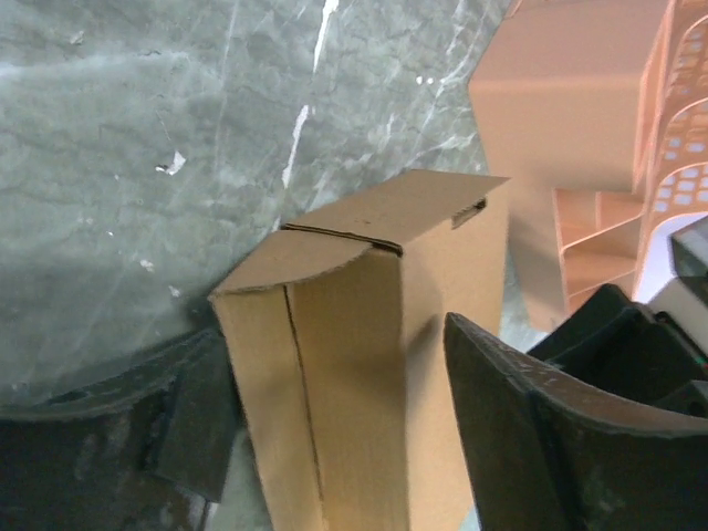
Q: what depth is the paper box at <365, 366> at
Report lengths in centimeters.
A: 14.6
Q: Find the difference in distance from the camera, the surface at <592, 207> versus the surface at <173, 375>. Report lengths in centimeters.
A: 21.9
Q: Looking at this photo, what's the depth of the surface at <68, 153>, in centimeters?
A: 10.0
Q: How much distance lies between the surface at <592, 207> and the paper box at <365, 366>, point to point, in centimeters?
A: 25.9
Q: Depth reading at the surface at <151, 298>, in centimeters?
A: 12.3
